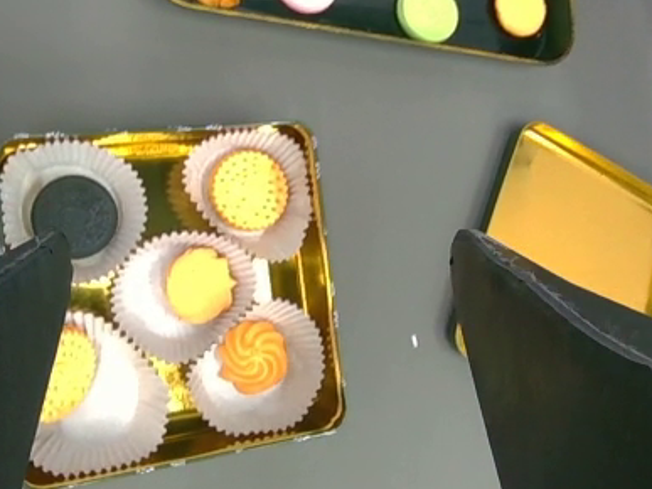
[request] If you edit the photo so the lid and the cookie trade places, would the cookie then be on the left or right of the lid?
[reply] right
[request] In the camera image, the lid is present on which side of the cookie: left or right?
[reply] right
